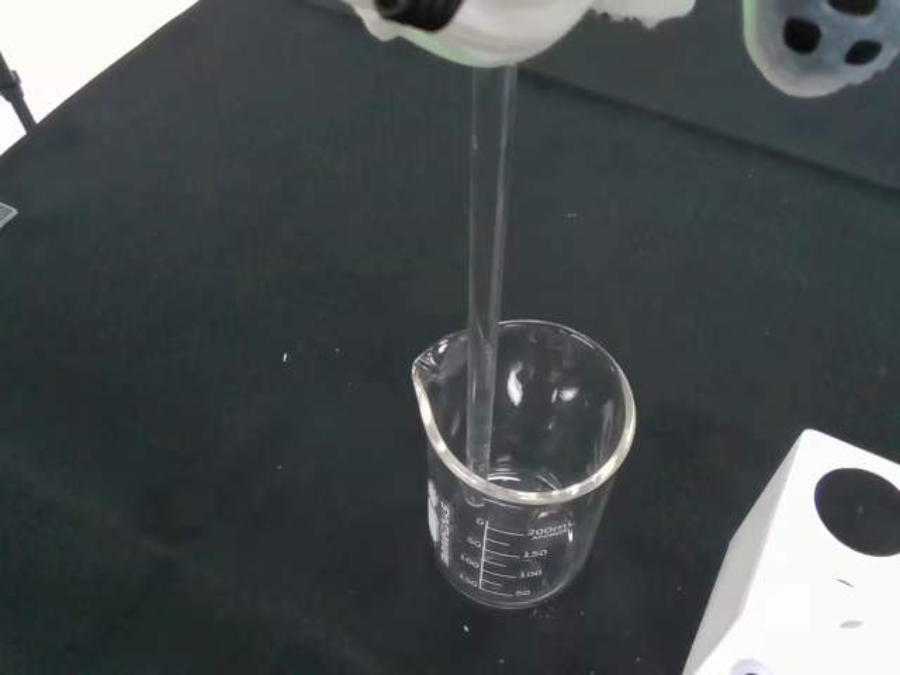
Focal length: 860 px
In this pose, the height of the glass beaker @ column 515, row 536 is 98 millimetres.
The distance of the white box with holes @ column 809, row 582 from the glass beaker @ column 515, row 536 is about 86 millimetres.
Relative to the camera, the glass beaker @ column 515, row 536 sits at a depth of 274 millimetres.
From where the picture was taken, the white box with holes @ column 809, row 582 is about 248 millimetres away.
